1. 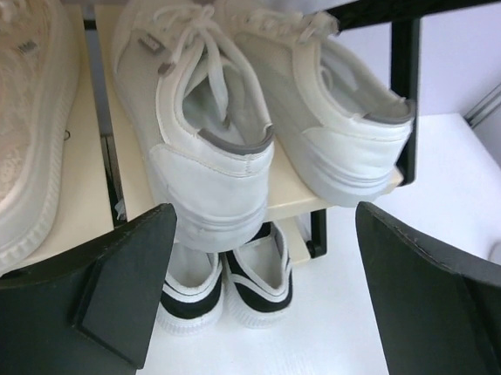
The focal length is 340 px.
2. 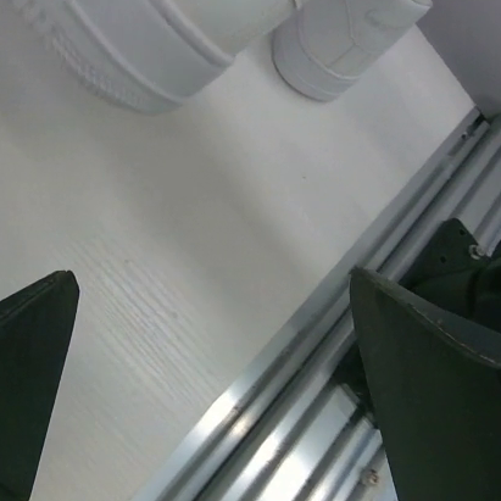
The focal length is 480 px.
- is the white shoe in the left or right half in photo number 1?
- left
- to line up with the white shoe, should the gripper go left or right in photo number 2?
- left
